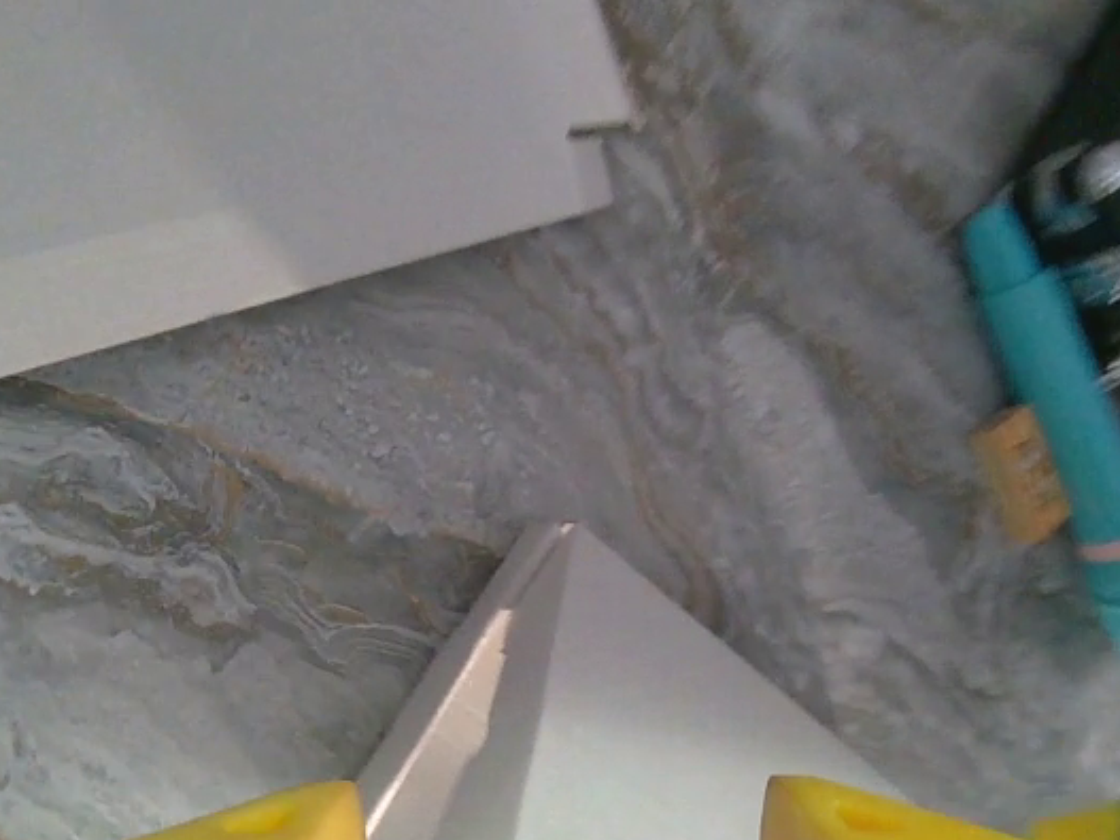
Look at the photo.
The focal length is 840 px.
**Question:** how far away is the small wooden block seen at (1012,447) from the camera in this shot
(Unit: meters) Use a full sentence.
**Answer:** In this image, the depth of the small wooden block seen at (1012,447) is roughly 0.386 m.

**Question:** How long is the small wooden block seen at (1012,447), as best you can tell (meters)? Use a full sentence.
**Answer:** The estimate for the length of the small wooden block seen at (1012,447) is 0.064 m.

